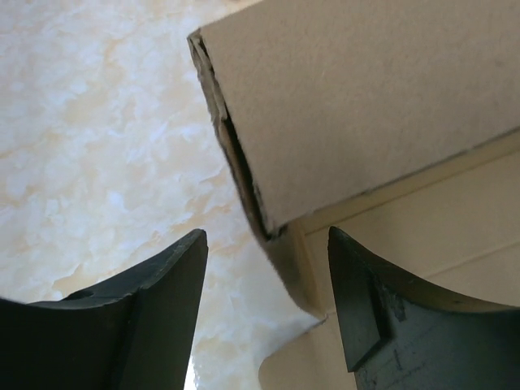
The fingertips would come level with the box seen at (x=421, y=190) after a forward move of 2.9 inches.
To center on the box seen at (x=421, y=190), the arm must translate right.
